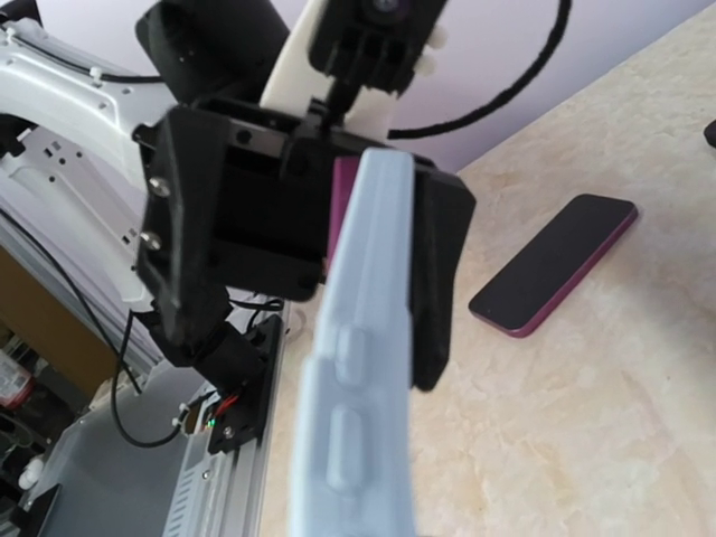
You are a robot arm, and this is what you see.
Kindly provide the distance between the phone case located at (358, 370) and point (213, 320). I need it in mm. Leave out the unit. 522
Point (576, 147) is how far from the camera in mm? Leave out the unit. 549
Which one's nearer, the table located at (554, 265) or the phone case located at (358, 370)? phone case
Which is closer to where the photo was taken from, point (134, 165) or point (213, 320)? point (134, 165)
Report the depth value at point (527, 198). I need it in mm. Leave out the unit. 541
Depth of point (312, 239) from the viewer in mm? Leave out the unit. 220
